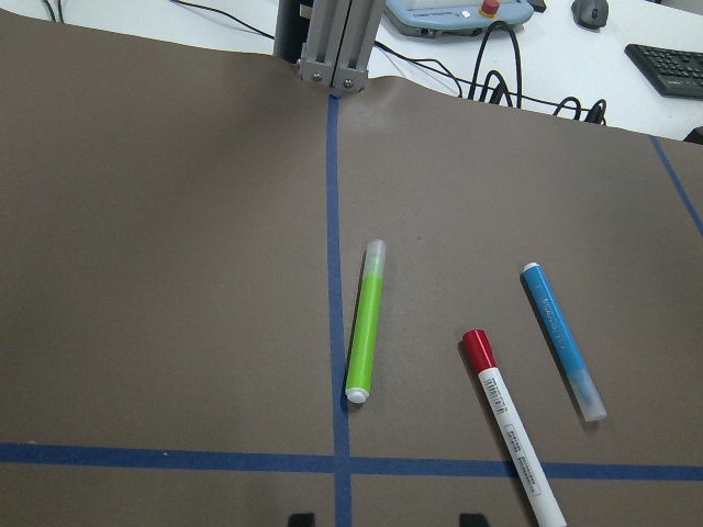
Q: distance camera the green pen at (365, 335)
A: approximately 35.3 cm
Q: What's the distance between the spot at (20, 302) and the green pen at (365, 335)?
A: approximately 22.1 cm
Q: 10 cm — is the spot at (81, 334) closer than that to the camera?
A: no
